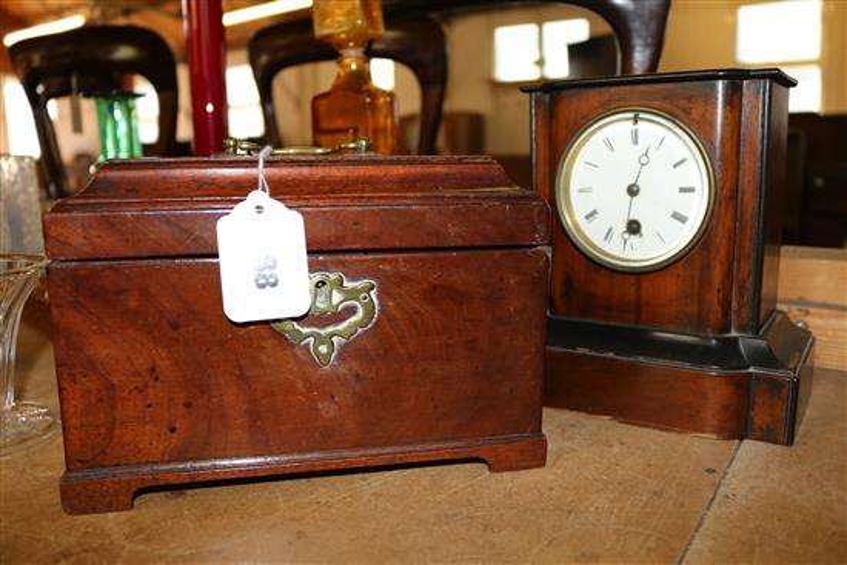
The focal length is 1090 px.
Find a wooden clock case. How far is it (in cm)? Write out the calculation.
Location: (696, 297)
Edges: (675, 76), (687, 430)
Span in the image = sqrt((687 - 675)^2 + (430 - 76)^2) = 354 px
True span: about 20.0 cm
Depth = focal length * true span / span in the image = 1090 * 20.0 / 354 = 61.6 cm
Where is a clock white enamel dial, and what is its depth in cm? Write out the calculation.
Location: (635, 190)
Edges: (629, 270), (641, 108)
Span in the image = sqrt((641 - 629)^2 + (270 - 108)^2) = 162 px
True span: about 9.4 cm
Depth = focal length * true span / span in the image = 1090 * 9.4 / 162 = 63.2 cm
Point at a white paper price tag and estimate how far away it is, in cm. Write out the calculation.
Location: (262, 260)
Edges: (257, 191), (268, 319)
Span in the image = sqrt((268 - 257)^2 + (319 - 191)^2) = 128 px
True span: about 6.0 cm
Depth = focal length * true span / span in the image = 1090 * 6.0 / 128 = 51.1 cm
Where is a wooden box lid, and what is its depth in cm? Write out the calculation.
Location: (304, 188)
Edges: (50, 211), (539, 202)
Span in the image = sqrt((539 - 50)^2 + (211 - 202)^2) = 489 px
True span: about 23.7 cm
Depth = focal length * true span / span in the image = 1090 * 23.7 / 489 = 52.8 cm
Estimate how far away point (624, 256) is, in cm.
64.2
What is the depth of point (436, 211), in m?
0.535
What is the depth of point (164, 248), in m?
0.515
